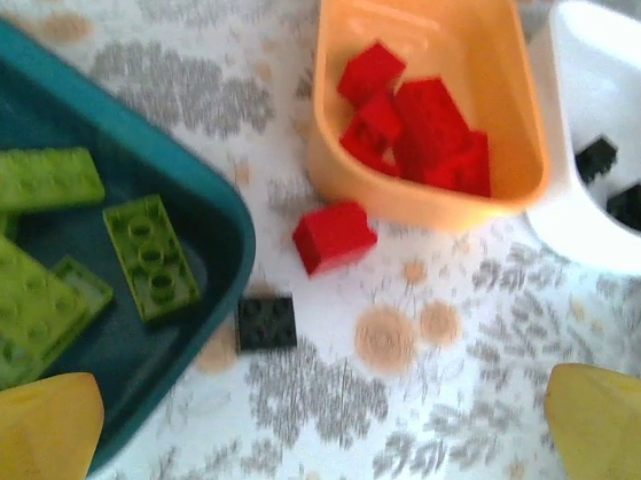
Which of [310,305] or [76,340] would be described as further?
[310,305]

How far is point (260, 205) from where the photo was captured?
0.297 m

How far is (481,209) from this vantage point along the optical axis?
26.8cm

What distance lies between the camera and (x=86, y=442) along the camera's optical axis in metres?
0.090

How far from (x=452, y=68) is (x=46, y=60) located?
12.71 inches

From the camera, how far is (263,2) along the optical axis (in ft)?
1.231

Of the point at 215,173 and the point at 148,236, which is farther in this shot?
the point at 148,236

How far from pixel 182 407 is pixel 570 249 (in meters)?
0.291

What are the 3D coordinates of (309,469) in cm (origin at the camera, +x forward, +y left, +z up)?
(24.3, 0.6, -12.4)

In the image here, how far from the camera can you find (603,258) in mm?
331

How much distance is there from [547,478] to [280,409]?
17.3 cm

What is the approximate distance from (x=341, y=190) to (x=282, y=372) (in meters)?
0.116

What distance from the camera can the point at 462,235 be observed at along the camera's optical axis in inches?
13.19

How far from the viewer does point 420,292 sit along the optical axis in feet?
1.002

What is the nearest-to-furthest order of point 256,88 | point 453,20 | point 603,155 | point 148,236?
1. point 148,236
2. point 256,88
3. point 603,155
4. point 453,20

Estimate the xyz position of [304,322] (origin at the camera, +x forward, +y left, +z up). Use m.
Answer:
(0.274, 0.010, -0.050)

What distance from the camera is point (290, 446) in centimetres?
24.5
